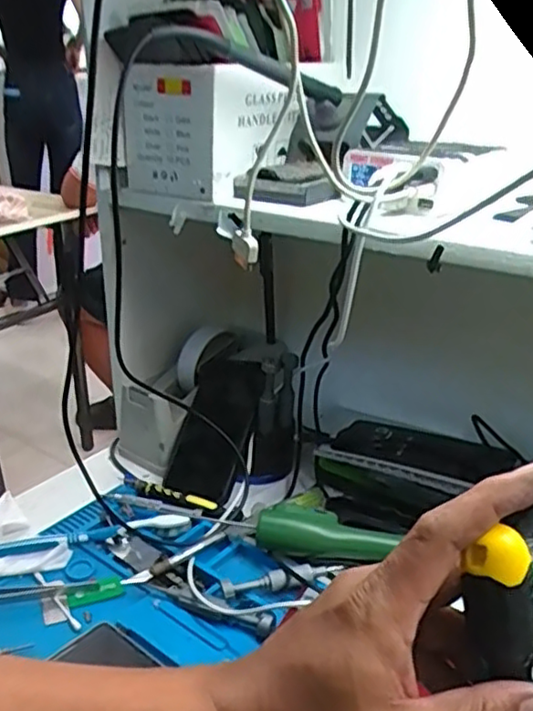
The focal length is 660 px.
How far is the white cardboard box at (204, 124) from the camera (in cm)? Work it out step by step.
Opposite edges: (122, 108), (282, 107)
True size ≈ 13.0 cm
Size in pixels = √((282 − 122)² + (108 − 107)²) = 160 px
Distance = focal length × true size / size in pixels = 660 × 13.0 / 160 = 53.6 cm
